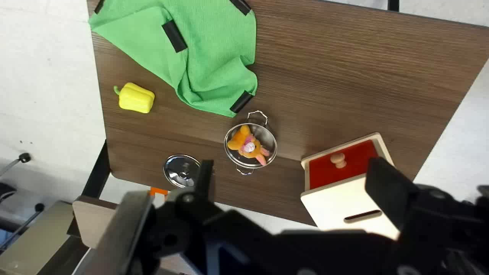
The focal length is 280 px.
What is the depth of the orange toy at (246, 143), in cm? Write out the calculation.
Actual span ≈ 7.7 cm
Opposite edges: (235, 134), (265, 159)
Apparent span = sqrt((265 - 235)^2 + (159 - 134)^2) = 39 px
Distance from the camera = focal length * actual span / apparent span = 280 * 7.7 / 39 = 55.3 cm
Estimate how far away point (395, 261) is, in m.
0.072
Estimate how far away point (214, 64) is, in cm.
49.1
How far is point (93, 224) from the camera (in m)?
0.601
